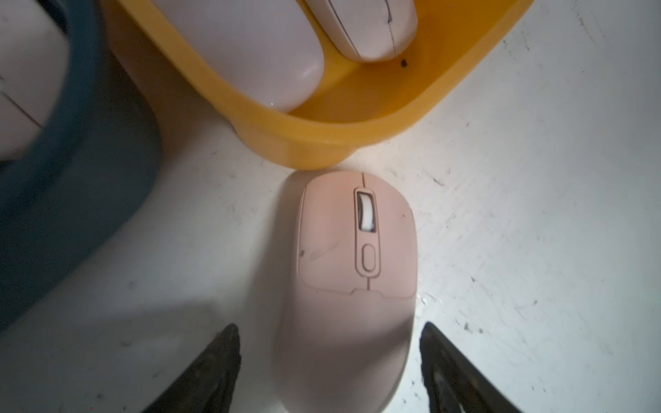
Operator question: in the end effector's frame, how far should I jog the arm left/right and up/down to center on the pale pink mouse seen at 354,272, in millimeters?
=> 10 millimeters right; 24 millimeters up
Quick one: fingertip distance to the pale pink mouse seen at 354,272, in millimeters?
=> 27 millimeters
